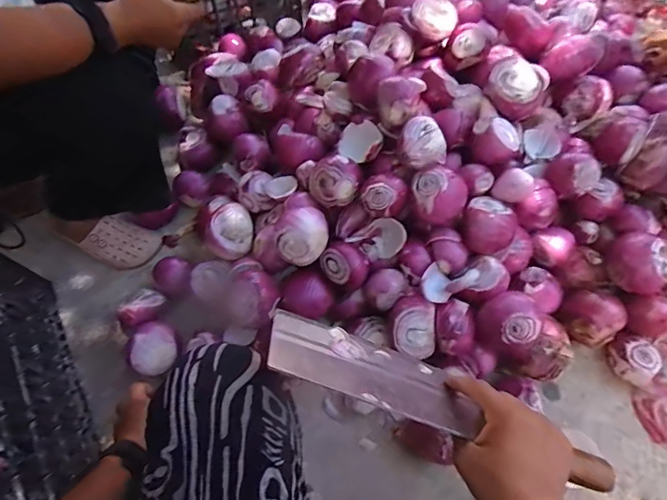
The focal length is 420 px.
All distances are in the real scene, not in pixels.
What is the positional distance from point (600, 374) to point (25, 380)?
0.913 metres

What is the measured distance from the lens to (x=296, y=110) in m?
0.876

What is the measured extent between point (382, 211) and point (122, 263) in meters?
0.505

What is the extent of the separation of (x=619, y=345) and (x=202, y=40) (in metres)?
1.102

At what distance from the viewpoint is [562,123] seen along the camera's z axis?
0.789 meters

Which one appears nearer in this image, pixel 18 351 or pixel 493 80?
pixel 18 351

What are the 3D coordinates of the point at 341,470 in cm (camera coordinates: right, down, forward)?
(1.4, 35.1, 67.0)

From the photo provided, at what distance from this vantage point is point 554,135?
2.525 feet

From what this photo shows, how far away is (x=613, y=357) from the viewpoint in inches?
27.82

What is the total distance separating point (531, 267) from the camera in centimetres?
73.2

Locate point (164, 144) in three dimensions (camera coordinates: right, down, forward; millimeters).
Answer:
(-355, -221, 898)

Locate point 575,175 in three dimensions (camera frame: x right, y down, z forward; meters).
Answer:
(0.409, -0.127, 0.706)

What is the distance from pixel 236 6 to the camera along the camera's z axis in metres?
1.063

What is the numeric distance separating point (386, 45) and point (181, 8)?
401mm

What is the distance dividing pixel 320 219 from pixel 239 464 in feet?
1.308

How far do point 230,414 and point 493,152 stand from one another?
60.0 cm

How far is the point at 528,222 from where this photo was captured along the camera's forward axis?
732 mm

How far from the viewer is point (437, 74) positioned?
0.714m

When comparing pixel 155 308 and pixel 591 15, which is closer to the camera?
pixel 155 308

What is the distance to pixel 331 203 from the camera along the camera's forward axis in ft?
2.346

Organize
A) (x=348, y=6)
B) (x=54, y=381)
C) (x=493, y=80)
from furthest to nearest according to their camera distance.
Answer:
(x=348, y=6) > (x=493, y=80) > (x=54, y=381)

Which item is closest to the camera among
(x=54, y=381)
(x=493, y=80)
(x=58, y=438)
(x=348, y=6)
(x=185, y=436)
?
(x=185, y=436)

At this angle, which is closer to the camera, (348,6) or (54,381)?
(54,381)
